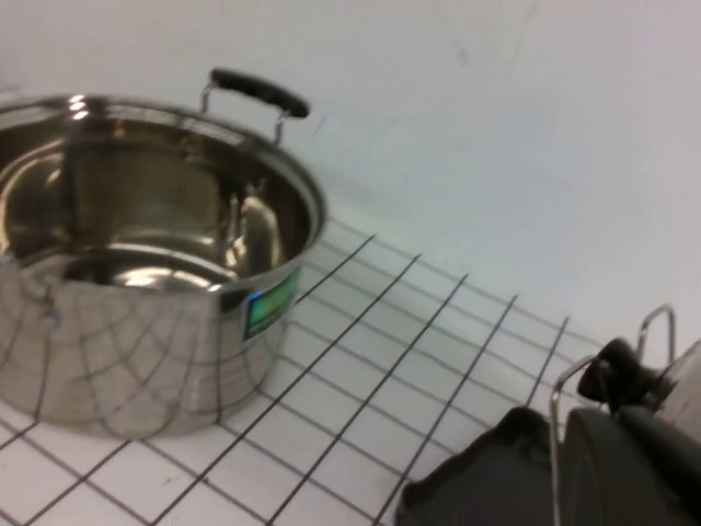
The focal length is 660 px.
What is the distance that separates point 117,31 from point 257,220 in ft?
0.997

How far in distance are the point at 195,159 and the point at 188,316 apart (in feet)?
0.617

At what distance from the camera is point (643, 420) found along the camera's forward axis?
108mm

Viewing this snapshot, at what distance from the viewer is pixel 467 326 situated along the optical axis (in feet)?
1.846

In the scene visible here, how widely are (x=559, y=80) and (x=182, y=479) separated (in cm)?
38.1

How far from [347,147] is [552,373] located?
26.6 cm

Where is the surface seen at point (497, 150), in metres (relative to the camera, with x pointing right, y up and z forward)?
(0.123, 0.104, 0.548)

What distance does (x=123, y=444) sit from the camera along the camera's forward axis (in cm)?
38.8

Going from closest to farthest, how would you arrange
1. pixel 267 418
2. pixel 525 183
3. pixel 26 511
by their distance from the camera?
pixel 26 511 → pixel 267 418 → pixel 525 183

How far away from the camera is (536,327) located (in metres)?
0.582

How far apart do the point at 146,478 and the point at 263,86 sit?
275mm

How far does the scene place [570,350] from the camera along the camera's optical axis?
564mm

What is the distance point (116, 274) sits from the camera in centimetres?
49.0

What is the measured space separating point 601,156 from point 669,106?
0.190 feet

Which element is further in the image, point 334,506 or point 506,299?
point 506,299

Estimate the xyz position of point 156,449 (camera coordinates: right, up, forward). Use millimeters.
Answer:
(-113, -101, 392)

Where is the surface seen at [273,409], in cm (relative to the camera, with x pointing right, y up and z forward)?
(-5.0, -8.7, 44.1)

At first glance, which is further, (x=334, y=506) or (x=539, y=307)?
(x=539, y=307)

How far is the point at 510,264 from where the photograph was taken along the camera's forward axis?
600mm

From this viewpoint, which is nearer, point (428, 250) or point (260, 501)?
point (260, 501)

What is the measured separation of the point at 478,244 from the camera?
1.981ft

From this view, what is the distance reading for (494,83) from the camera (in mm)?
521

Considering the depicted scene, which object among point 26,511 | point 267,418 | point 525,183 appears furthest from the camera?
point 525,183
